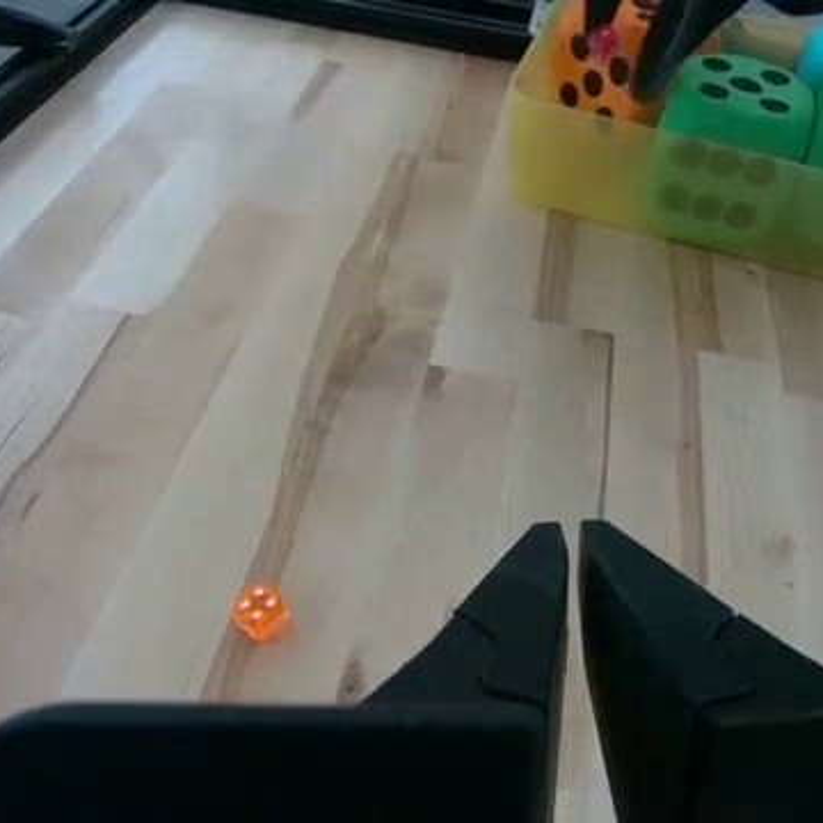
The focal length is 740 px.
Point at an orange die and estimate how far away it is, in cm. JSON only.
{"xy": [259, 613], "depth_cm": 25.5}
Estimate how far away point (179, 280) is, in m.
0.369
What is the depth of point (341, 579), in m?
0.278
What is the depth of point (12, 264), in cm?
36.1
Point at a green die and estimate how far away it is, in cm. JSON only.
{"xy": [741, 104], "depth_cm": 38.6}
